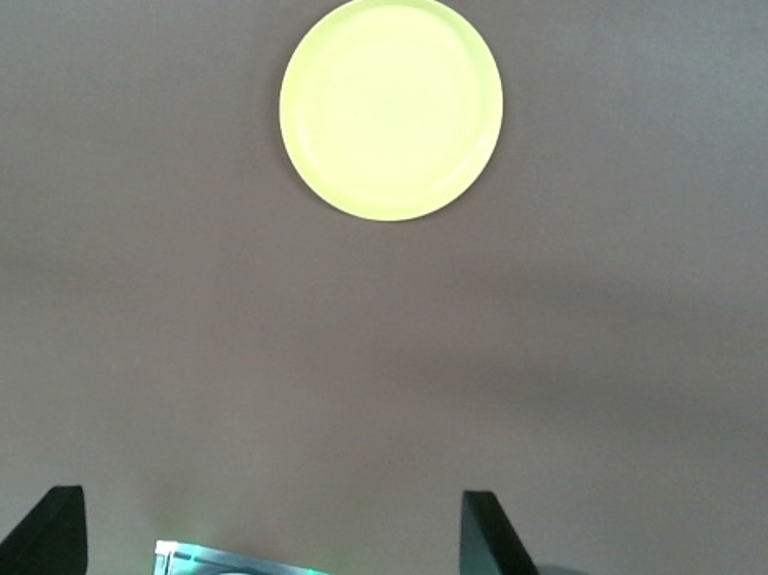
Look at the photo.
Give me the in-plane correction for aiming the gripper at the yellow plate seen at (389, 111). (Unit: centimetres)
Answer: right 7.2 cm, up 15.4 cm
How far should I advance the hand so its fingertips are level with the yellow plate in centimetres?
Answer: approximately 39.9 cm
